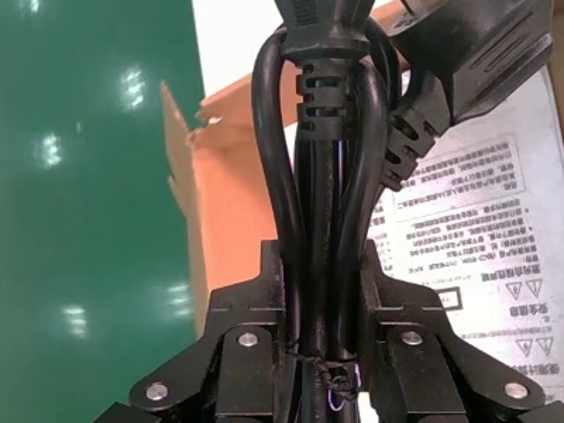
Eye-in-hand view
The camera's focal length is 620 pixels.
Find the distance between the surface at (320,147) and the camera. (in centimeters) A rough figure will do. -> 14 centimeters.
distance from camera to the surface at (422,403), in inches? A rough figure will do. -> Roughly 4 inches.
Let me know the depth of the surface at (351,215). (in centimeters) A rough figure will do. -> Somewhere near 14 centimeters.
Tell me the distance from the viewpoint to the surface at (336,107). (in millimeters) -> Around 134 millimeters.
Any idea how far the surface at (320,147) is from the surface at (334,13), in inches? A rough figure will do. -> It comes to 1 inch.
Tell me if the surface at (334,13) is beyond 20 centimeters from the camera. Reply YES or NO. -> NO
